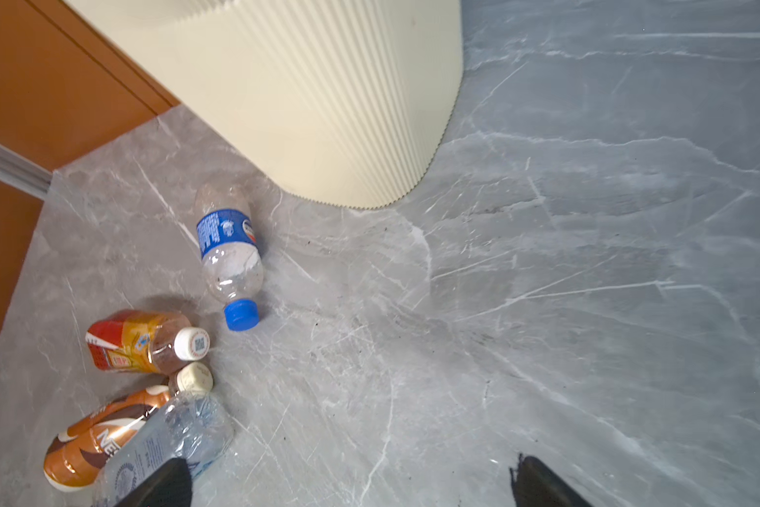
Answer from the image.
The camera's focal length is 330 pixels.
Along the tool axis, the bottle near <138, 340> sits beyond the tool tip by two hundred eight millimetres.
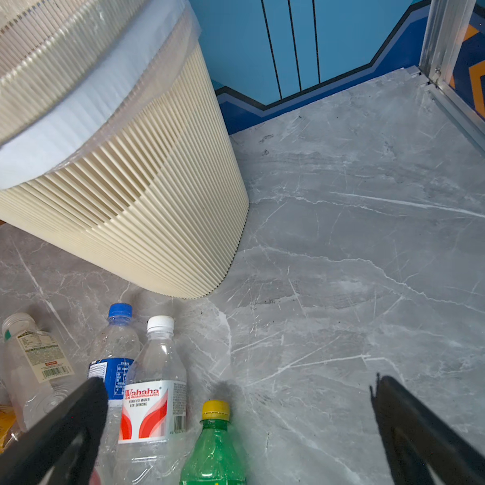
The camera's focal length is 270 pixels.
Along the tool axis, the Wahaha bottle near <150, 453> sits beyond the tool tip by eighty-three millimetres.
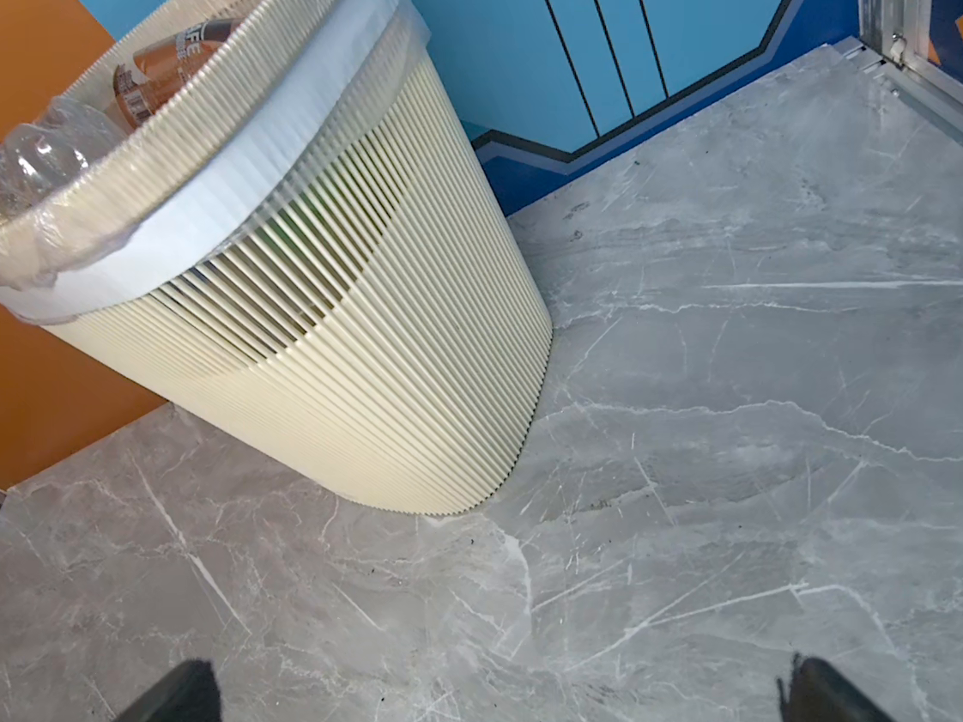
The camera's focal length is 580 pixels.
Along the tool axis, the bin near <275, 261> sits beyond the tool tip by one hundred seventy-nine millimetres.
